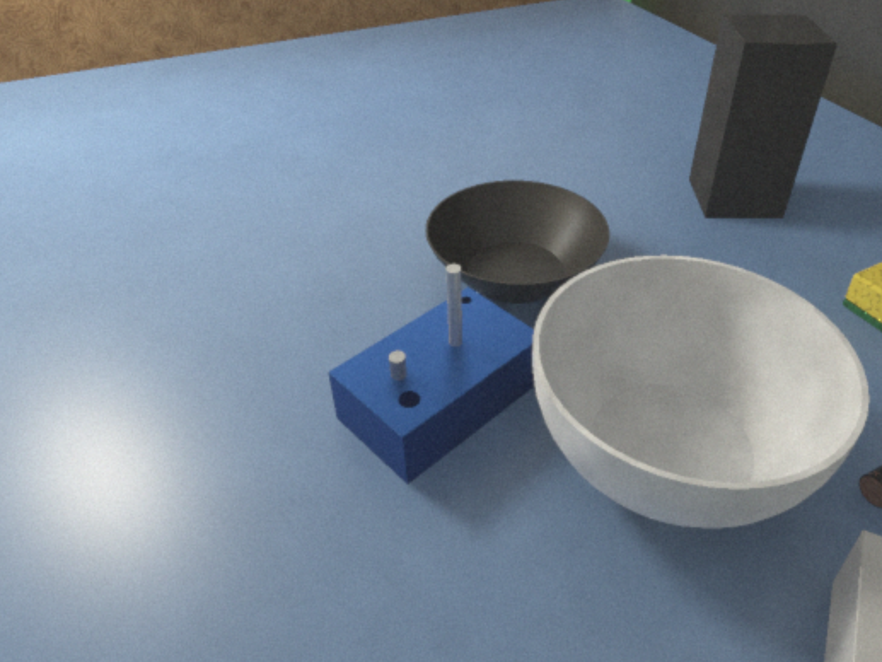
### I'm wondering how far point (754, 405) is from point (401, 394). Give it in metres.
0.20

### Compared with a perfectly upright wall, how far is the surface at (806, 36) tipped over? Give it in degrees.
88

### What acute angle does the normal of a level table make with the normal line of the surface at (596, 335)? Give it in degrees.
62

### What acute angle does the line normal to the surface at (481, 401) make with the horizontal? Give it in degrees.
0

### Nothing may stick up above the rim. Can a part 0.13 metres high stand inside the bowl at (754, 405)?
no

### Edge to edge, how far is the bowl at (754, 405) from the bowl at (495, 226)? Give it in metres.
0.04

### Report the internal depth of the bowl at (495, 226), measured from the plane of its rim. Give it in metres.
0.04

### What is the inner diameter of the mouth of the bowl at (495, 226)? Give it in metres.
0.13

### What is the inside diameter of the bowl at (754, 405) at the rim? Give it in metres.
0.16

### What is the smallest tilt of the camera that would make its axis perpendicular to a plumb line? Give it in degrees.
42

